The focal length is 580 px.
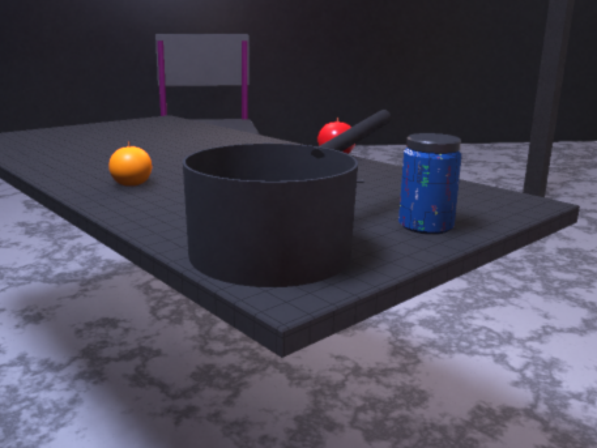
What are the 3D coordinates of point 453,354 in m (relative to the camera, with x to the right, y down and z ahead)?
(0.436, 0.367, 1.685)

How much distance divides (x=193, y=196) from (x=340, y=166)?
0.639ft

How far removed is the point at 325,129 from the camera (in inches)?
46.94

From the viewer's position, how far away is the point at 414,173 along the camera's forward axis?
0.759 m

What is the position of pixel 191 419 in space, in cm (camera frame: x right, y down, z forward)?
(-25.2, 45.9, 136.7)

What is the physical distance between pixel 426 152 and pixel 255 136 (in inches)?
29.65

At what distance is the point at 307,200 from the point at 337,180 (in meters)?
0.041

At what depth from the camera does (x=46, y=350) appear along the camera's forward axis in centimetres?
162.3

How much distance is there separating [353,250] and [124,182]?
43.6 cm

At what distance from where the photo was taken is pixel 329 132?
1184 millimetres

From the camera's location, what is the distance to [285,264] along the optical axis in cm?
60.5

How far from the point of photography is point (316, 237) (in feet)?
1.996

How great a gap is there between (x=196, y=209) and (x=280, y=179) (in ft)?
0.589

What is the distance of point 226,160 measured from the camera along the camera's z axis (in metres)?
0.743

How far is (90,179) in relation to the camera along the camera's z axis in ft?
3.324

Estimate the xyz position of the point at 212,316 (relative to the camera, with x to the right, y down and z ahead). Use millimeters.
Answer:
(-274, 294, 1846)

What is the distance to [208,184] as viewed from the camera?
0.593 m
